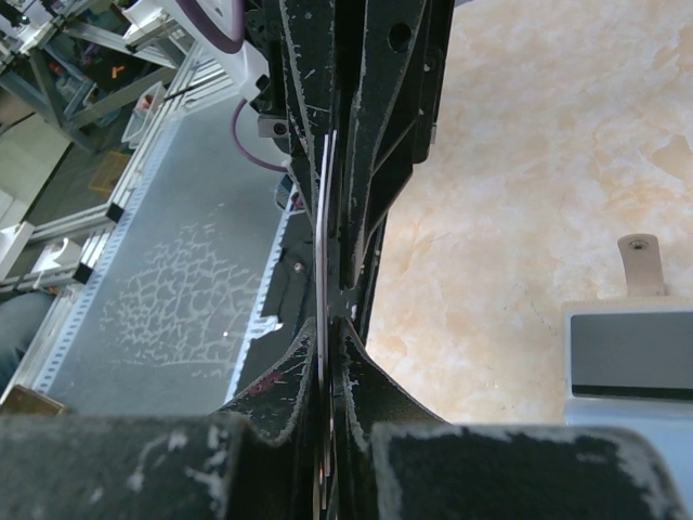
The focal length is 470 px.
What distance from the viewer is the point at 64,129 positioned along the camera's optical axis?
11.900ft

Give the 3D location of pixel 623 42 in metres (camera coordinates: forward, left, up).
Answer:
(0.435, -0.258, 0.202)

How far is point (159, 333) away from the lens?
0.563 metres

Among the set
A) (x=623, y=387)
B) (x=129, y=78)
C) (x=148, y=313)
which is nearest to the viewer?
(x=623, y=387)

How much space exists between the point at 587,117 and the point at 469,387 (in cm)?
26.0

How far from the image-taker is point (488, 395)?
1.084ft

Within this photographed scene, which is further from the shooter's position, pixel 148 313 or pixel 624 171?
pixel 148 313

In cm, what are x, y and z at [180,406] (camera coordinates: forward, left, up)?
(47.9, 17.2, -15.1)

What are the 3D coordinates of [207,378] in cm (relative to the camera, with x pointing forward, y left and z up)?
(47.9, 14.3, -12.2)

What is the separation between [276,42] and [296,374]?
0.464 feet

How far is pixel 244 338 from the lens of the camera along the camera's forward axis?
0.482 metres

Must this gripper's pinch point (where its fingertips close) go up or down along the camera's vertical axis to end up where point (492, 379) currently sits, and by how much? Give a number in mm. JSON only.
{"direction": "down", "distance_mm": 64}

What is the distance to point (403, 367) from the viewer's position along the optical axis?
37.8 centimetres

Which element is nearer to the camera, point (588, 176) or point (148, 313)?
point (588, 176)

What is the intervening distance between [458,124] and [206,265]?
34.4 centimetres

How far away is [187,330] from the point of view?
53.8cm

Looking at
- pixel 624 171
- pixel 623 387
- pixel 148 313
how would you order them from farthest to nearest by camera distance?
pixel 148 313, pixel 624 171, pixel 623 387

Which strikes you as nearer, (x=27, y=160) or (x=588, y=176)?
(x=588, y=176)

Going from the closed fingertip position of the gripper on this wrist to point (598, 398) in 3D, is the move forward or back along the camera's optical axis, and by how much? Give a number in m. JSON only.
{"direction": "forward", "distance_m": 0.139}

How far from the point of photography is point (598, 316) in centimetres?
31.0

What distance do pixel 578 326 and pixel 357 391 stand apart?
27.5cm

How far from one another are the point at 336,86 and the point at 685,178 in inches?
12.22

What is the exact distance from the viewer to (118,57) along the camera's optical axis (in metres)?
3.106

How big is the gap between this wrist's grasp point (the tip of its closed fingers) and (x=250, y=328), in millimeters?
353

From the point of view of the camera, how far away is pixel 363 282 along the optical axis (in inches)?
17.67

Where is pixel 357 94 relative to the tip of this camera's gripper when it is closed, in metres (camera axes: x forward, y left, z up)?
(0.002, -0.009, 0.075)

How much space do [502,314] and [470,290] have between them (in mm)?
35
